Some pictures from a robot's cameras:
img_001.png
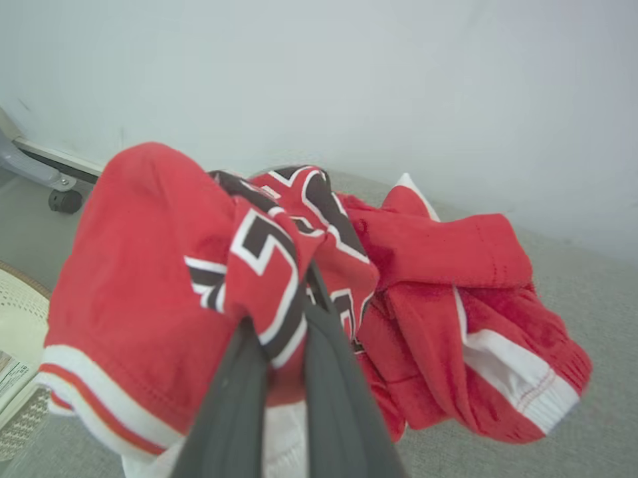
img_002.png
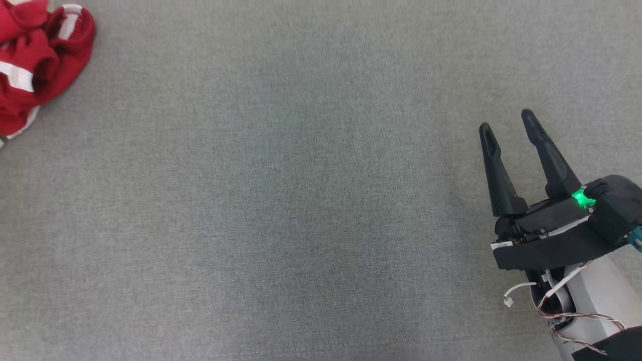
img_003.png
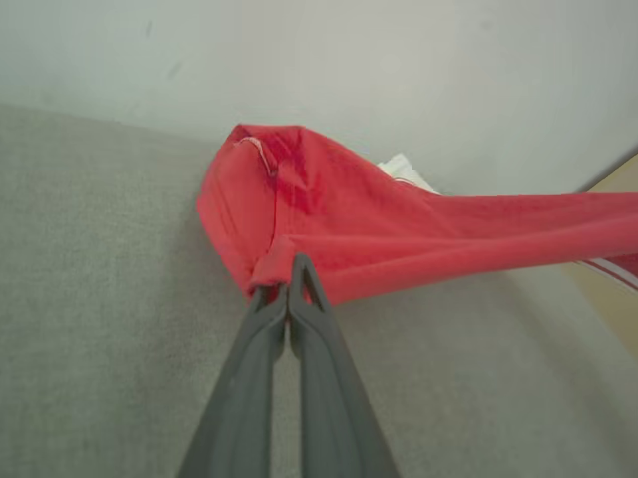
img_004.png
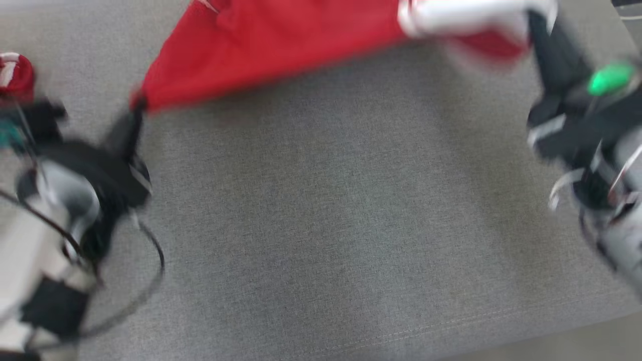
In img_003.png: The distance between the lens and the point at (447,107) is 56.6 centimetres.
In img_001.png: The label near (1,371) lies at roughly 49.0 centimetres from the camera.
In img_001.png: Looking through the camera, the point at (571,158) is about 36.5 centimetres away.
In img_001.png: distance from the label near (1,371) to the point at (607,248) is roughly 94.5 centimetres
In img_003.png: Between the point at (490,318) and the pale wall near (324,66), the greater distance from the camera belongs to the pale wall near (324,66).
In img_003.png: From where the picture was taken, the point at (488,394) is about 25.8 centimetres away.
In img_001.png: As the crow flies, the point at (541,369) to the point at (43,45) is 72.5 centimetres.
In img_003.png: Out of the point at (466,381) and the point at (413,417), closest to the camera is the point at (413,417).
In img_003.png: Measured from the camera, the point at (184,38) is 32.5 centimetres away.
